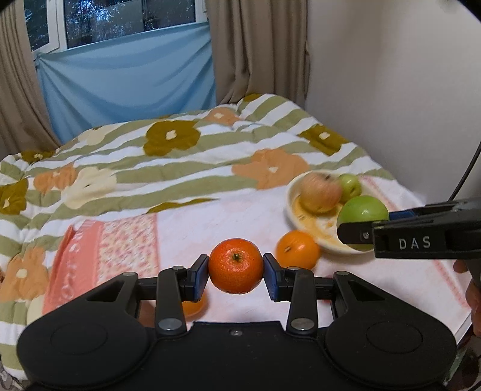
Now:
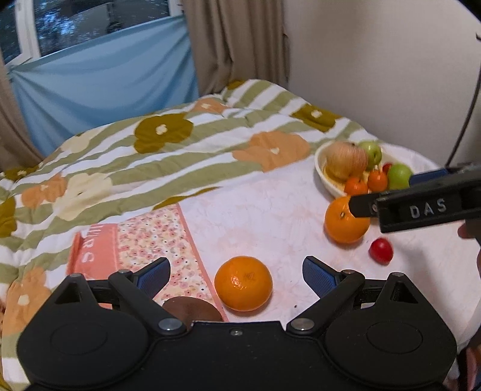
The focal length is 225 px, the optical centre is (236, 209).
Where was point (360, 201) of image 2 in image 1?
moved
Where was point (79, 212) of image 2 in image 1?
[84, 203]
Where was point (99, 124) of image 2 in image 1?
[117, 120]
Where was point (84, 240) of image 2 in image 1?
[76, 232]
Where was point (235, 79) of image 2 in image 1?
[252, 91]
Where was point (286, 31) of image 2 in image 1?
[308, 48]
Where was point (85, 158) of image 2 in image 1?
[97, 152]
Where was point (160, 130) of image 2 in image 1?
[170, 135]
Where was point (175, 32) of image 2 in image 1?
[199, 38]
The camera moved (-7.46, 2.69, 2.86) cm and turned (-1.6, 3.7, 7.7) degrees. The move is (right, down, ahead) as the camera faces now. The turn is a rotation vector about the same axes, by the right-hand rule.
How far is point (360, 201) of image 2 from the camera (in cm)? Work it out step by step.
In image 1: it moved, so can't triangulate
Depth ≈ 15.5 cm
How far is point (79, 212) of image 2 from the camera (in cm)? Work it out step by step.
In image 1: (84, 203)
Lens distortion: too large to triangulate
Depth ≈ 61.4 cm
